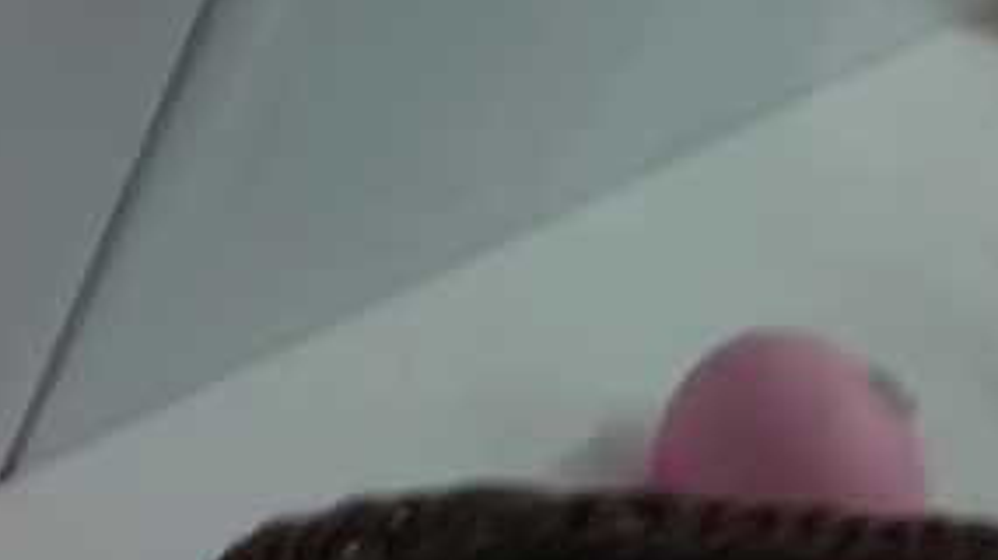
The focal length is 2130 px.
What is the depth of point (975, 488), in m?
0.600
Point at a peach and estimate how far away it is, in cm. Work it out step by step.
Pixel: (786, 421)
Opposite edges: (668, 409), (916, 430)
Apparent span = sqrt((916 - 668)^2 + (430 - 409)^2) = 249 px
Actual span: about 5.7 cm
Depth = focal length * actual span / apparent span = 2130 * 5.7 / 249 = 48.8 cm
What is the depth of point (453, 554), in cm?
34.1
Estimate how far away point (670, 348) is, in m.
0.600
